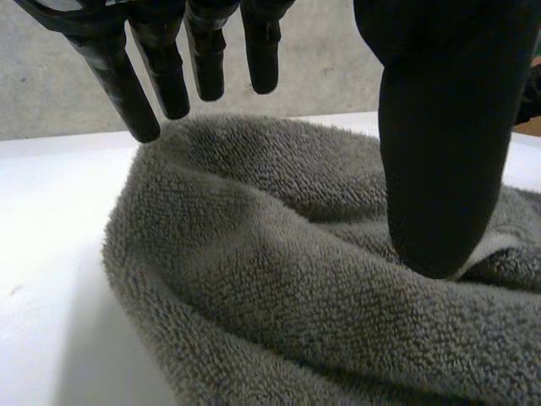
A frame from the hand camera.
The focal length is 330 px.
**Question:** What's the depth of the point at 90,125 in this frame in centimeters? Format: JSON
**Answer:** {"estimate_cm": 63.5}

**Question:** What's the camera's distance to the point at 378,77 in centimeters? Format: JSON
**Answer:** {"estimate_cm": 88.0}

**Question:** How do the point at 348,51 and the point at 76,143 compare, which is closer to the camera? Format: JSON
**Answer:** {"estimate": "point at 76,143"}

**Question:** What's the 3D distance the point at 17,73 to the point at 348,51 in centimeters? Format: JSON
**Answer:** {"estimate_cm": 69.0}

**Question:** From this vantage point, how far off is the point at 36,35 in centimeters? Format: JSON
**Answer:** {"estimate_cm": 55.3}

